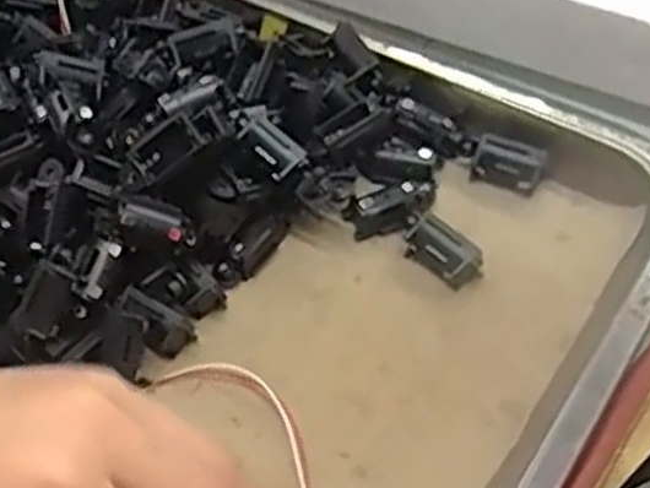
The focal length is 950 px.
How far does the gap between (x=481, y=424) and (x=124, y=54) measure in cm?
20.2

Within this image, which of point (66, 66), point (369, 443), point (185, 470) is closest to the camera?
point (185, 470)

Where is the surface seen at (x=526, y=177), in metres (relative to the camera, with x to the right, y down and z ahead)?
(0.078, -0.025, 0.386)

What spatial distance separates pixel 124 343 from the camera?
13.02 inches

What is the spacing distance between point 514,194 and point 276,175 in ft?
0.330

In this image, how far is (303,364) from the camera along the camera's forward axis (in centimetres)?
34.6

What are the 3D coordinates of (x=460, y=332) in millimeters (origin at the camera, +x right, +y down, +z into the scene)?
(50, 33, 359)

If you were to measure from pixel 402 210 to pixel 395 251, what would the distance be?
0.016 m

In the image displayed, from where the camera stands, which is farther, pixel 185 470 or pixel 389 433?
pixel 389 433

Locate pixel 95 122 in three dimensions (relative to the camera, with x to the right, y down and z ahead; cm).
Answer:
(-8.6, -4.6, 35.3)

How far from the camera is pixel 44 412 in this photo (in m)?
0.239

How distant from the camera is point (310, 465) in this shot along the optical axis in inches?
12.83

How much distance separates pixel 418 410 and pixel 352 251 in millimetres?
70

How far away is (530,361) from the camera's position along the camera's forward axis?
13.85 inches

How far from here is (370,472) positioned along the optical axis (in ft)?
1.074

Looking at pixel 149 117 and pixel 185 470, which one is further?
pixel 149 117

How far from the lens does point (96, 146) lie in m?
0.352

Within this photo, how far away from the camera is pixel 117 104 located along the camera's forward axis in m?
0.376

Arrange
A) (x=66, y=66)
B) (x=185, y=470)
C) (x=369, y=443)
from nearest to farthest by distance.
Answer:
(x=185, y=470) < (x=369, y=443) < (x=66, y=66)

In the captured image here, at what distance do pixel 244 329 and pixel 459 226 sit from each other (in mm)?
94

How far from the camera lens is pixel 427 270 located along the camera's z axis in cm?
37.2

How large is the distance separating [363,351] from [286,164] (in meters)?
0.075

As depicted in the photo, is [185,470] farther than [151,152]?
No
